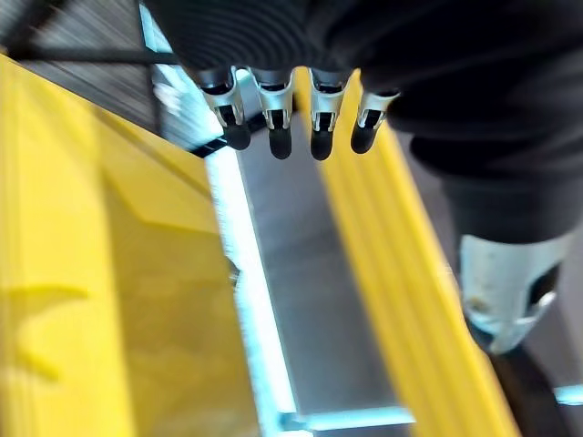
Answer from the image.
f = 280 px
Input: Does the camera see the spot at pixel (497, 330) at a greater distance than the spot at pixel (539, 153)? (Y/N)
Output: Y.
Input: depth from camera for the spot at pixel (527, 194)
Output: Around 11.8 cm.
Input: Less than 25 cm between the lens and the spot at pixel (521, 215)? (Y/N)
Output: Y.
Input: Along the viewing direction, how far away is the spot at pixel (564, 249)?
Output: Around 14.7 cm.
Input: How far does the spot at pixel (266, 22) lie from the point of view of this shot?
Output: Around 5.1 cm.
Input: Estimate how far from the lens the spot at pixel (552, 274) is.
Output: Around 16.2 cm.
